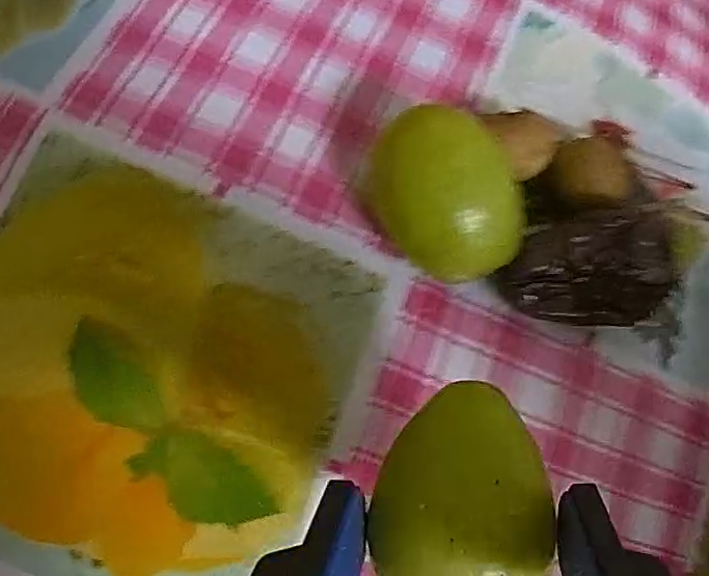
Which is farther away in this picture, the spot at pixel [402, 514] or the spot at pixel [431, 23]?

The spot at pixel [431, 23] is farther.

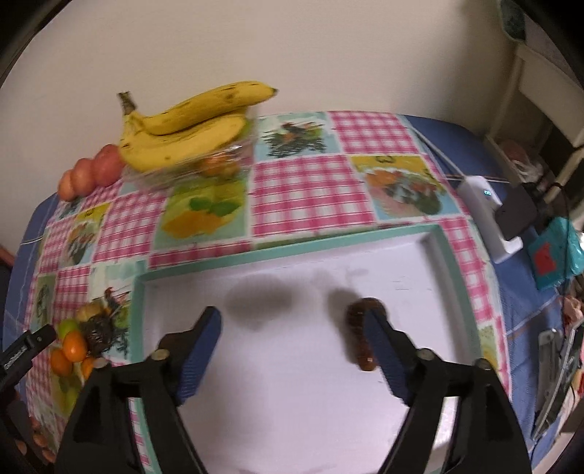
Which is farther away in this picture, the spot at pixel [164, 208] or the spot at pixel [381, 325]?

The spot at pixel [164, 208] is farther.

